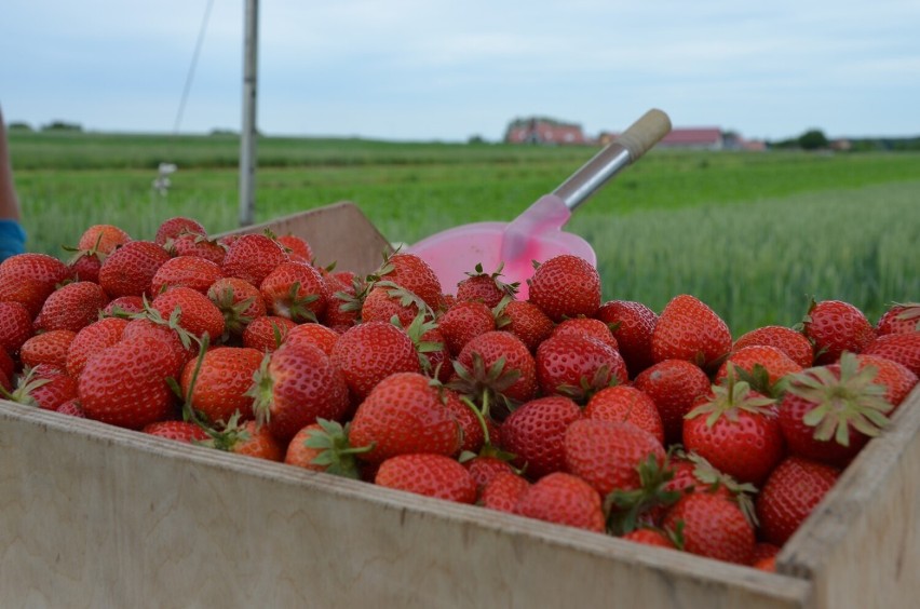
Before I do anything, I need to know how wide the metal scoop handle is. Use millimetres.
18 mm

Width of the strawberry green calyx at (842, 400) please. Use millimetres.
40 mm

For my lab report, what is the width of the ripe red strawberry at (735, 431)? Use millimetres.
38 mm

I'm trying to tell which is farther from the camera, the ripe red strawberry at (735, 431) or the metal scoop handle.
the metal scoop handle

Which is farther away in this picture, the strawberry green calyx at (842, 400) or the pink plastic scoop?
the pink plastic scoop

